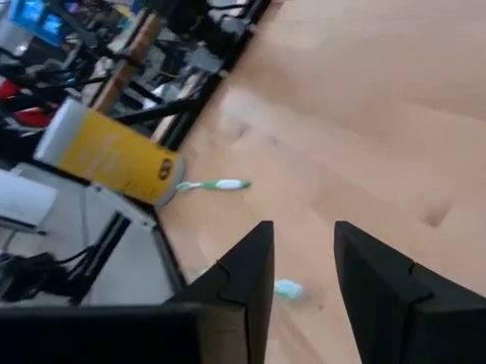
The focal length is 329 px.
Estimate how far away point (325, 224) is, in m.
0.330
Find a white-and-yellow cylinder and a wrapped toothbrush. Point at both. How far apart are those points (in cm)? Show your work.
White-and-yellow cylinder: at (112, 151), depth ~ 52.9 cm
Wrapped toothbrush: at (212, 186), depth ~ 51.4 cm
Difference across the image ~ 17.5 cm
Depth difference = 52.9 - 51.4 = 1.5 cm
Straight-line distance = sqrt(difference across the image**2 + depth difference**2) = sqrt(17.5**2 + 1.5**2) = 17.6 cm
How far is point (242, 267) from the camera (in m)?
0.072
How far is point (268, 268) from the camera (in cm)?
8.6
